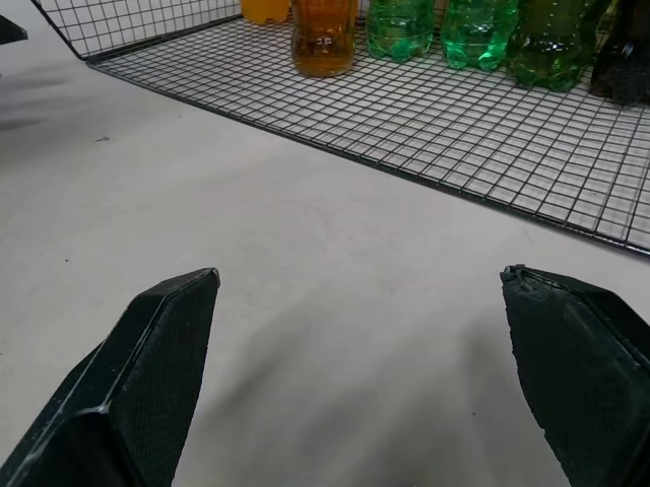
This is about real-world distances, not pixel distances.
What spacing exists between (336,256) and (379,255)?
0.061ft

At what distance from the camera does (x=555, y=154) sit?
0.763 ft

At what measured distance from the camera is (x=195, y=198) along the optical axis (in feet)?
0.69

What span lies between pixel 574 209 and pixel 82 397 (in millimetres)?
209

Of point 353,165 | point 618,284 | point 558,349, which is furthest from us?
point 353,165

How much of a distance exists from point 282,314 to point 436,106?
0.21m

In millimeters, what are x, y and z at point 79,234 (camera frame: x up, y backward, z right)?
(4, -192, -116)

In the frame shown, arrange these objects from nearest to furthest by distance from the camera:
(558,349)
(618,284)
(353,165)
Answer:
(558,349) < (618,284) < (353,165)

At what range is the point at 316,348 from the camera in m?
0.14

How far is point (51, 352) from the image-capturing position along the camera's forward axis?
0.14 meters

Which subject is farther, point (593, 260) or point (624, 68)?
point (624, 68)

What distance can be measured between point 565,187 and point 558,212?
0.03m

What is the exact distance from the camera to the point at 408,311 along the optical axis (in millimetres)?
150

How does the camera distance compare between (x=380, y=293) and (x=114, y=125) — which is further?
(x=114, y=125)

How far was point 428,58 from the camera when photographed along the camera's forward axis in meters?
0.37

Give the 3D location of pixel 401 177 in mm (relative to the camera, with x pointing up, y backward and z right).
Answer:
(36, -220, 45)

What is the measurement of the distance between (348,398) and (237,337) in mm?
45

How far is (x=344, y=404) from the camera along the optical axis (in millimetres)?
125

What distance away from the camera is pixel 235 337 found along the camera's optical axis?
0.471 ft

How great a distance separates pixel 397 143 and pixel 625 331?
200 mm

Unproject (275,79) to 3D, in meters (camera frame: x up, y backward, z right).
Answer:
(0.140, -0.342, -0.038)

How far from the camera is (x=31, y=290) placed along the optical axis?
0.16m

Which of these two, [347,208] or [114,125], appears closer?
[347,208]
